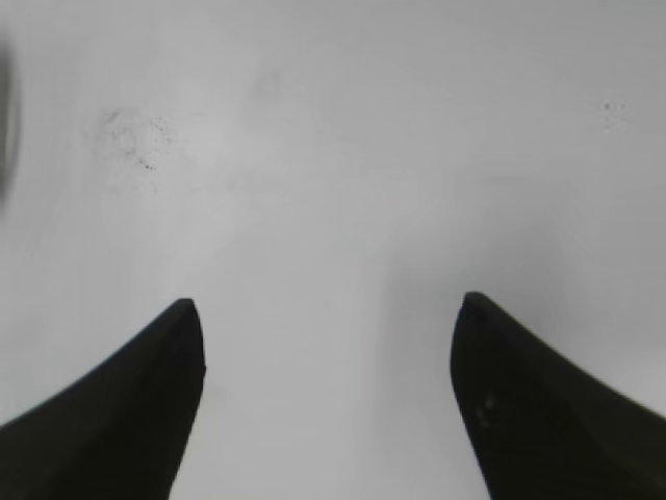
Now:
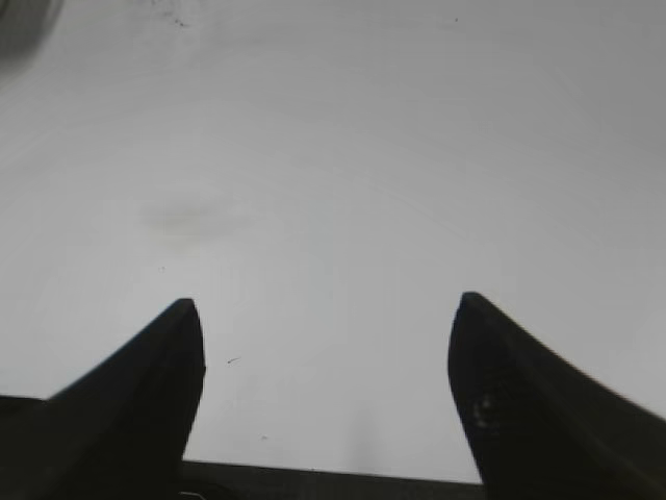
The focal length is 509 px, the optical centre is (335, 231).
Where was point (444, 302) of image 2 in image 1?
[389, 481]
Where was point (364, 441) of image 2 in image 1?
out of view
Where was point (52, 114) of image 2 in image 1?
[34, 290]
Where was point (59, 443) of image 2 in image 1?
on the gripper
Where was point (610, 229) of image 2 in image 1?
hidden
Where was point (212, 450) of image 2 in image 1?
out of view
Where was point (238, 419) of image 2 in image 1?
out of view
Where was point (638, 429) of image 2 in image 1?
on the gripper
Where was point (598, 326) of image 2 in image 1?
out of view
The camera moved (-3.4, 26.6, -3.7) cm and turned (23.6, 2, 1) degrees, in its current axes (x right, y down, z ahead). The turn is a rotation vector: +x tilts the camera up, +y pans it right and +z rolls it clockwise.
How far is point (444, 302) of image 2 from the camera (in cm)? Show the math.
Match in image 1: (389, 481)
Lens distortion: small
Without the rotation = (389, 481) rotated by (-23.6, -2, -1) degrees = (397, 829)
Disparity in y = 829 - 302 = 527 px
Pixels from centre = 829 - 231 = 598 px
Depth = (focal length · move down - pixels from centre · move ahead) / disparity = (509 · 26.6 - 598 · (-3.7)) / 527 = (13539.4 - (-2212.6)) / 527 = 15752 / 527 = 29.9 cm
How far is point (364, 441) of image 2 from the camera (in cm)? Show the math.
Match in image 1: out of view, so can't triangulate
Depth by eye ≈ 26.8 cm
